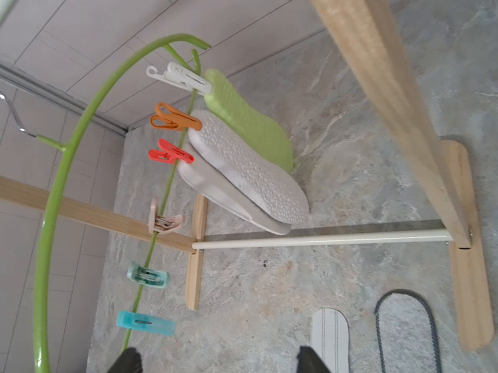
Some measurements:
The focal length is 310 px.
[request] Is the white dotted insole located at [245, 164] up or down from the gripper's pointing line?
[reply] down
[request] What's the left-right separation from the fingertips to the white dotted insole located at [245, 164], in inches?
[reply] 1.5 in to the right
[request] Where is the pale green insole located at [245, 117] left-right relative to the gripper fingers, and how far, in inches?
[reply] 1.6 in to the right
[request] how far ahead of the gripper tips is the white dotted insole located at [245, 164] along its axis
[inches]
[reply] 12.2 in
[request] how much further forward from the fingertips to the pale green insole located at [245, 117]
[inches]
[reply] 14.3 in
